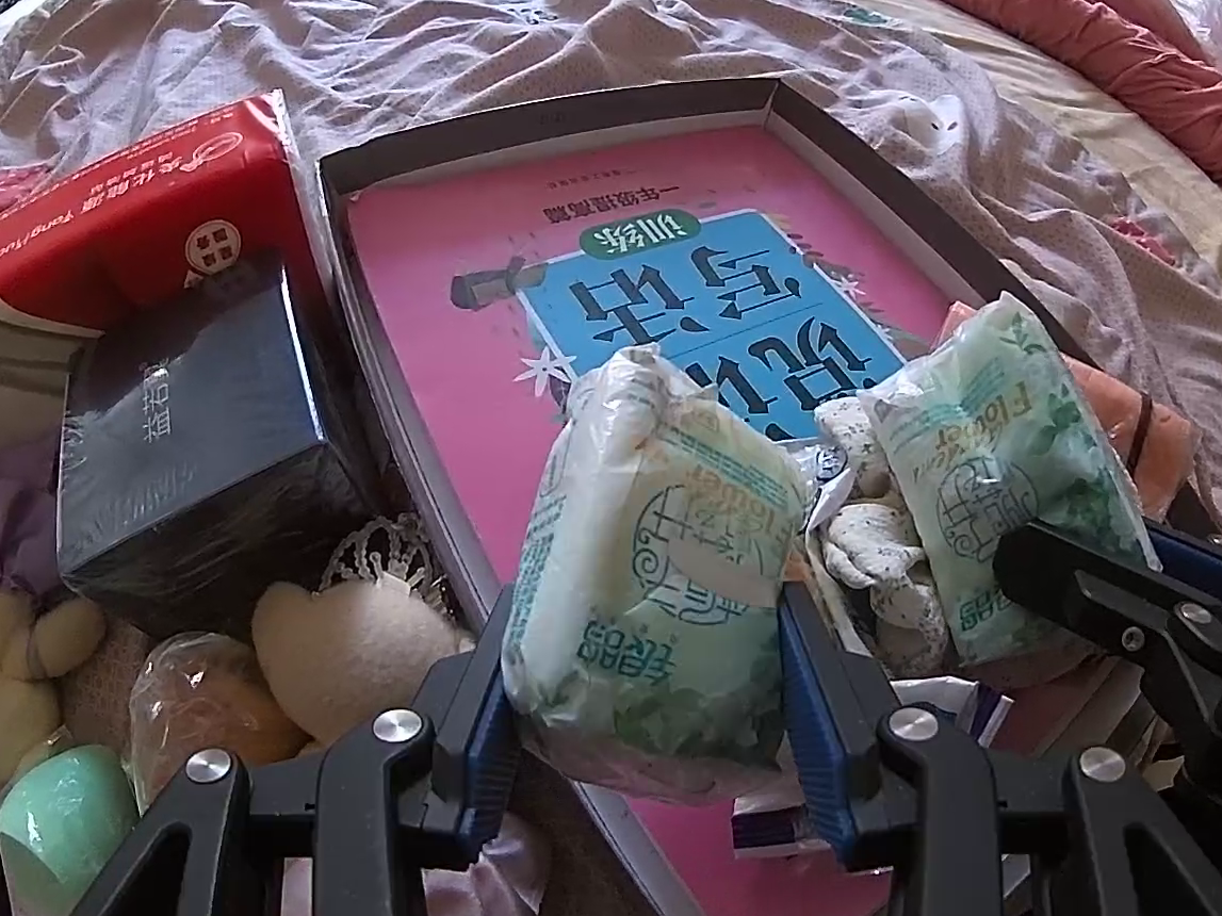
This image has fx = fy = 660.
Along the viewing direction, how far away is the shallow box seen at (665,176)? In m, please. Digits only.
0.268
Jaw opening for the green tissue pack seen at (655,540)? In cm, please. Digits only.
4.5
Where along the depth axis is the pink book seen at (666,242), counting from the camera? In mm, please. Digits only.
244
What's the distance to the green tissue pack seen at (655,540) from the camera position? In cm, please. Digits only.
10.3
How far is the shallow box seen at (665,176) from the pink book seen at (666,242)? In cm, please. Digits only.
4.5
